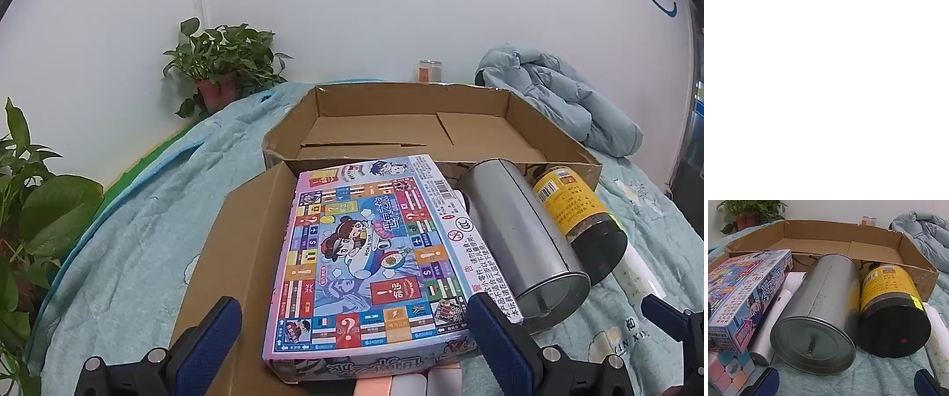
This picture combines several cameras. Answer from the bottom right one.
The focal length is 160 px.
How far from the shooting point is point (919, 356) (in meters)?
0.17

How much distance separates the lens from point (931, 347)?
0.527ft

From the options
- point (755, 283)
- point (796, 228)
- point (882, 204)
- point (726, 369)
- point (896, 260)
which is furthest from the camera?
point (882, 204)

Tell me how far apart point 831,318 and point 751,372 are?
0.12 metres

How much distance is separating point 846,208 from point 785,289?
2.843 feet

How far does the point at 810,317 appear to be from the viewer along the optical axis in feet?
0.38

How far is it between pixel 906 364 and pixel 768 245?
48.6 cm

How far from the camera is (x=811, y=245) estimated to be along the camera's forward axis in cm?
49.7

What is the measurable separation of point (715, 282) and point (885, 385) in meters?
0.23

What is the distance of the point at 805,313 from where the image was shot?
0.389 feet

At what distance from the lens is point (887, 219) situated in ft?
2.78

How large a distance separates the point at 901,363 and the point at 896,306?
90 mm

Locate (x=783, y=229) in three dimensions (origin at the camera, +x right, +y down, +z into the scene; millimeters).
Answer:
(-171, -256, 545)

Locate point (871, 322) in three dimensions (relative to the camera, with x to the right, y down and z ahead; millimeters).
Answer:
(39, 22, 142)

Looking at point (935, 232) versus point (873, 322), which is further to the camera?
point (935, 232)

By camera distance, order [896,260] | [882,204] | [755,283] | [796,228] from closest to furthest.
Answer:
[755,283], [896,260], [796,228], [882,204]

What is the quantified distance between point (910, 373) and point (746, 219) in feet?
3.55

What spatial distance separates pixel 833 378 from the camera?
160 millimetres

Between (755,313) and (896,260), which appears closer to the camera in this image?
(755,313)

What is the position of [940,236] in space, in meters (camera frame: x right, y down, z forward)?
(0.377, -0.234, 0.435)

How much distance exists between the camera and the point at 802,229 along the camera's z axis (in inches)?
21.46

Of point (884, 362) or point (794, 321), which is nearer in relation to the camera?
point (794, 321)

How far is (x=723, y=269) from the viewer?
0.20m
